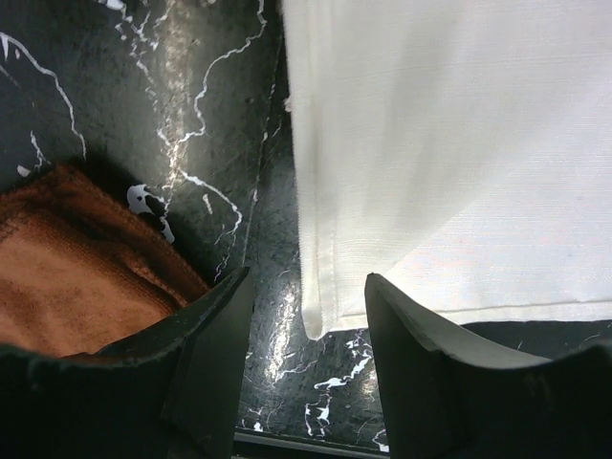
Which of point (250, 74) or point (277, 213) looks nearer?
point (250, 74)

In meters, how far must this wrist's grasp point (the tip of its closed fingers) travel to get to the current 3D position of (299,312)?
0.080

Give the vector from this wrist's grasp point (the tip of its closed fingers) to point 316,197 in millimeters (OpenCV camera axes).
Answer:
(5, -37, 29)

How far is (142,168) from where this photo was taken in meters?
0.178

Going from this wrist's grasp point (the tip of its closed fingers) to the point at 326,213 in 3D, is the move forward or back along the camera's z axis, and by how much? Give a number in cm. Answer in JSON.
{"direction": "forward", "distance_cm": 3.3}

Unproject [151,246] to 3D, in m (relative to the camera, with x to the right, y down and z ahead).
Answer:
(-0.078, 0.006, 0.185)

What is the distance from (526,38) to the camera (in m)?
0.138

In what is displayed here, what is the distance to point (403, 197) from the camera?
6.93 inches

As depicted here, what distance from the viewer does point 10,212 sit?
15.3 centimetres

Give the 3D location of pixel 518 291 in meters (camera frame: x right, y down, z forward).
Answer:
(0.115, 0.032, 0.205)

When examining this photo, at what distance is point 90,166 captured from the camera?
0.586ft

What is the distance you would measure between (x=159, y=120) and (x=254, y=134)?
43mm

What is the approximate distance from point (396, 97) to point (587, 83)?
7.4 cm

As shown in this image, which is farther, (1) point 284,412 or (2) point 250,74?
(1) point 284,412

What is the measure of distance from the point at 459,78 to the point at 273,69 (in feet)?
0.244

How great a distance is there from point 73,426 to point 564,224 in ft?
0.675

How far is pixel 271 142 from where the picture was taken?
0.169 metres

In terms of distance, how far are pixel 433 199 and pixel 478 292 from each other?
0.068m

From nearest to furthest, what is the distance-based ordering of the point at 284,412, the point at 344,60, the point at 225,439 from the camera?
the point at 225,439 → the point at 344,60 → the point at 284,412

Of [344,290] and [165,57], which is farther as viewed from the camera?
[344,290]

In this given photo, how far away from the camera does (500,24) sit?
0.445 ft

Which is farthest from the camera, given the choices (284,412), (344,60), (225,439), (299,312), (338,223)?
(284,412)

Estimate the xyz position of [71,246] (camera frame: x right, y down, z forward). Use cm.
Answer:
(-10.3, 0.5, 16.1)

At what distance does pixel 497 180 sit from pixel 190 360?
15.2cm

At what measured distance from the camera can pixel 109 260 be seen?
0.171m

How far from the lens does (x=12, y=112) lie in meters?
0.166

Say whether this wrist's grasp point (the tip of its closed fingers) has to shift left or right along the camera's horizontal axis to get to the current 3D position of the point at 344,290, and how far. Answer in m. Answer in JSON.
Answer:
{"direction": "right", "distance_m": 0.021}
